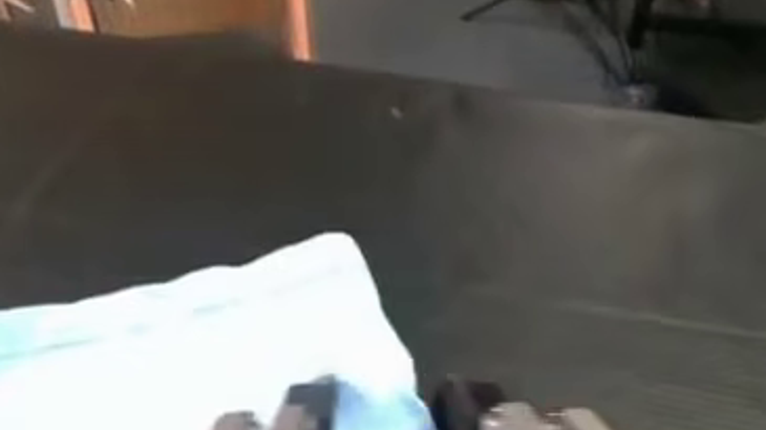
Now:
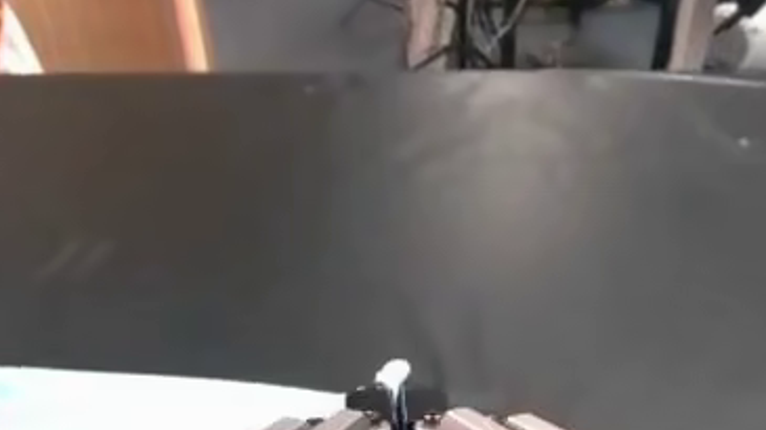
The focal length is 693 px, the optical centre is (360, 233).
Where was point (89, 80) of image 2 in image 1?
[102, 52]
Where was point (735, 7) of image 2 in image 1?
out of view
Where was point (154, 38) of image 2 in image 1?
out of view
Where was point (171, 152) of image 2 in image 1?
[175, 214]
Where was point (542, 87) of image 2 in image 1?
[748, 164]
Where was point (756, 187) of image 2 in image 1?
out of view
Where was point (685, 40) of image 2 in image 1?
out of view
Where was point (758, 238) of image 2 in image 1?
out of view
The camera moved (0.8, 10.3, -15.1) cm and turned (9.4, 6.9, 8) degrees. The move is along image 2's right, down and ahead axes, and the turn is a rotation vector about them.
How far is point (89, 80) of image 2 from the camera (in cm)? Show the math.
Match in image 1: (102, 52)
Lens distortion: small
Corrected for the turn = (102, 52) rotated by (-9.4, -6.9, -8) degrees = (-6, 207)
Shift in y = 207 - 80 = 127 px
Pixels from centre = 207 - 233 = -26 px
Depth = (focal length * move down - pixels from centre * move ahead) / shift = (693 * 10.3 - (-26) * (-15.1)) / 127 = (7137.9 - 392.6) / 127 = 6745.3 / 127 = 53.1 cm
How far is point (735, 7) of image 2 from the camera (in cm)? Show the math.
Match in image 1: out of view, so can't triangulate
Depth: about 163.9 cm
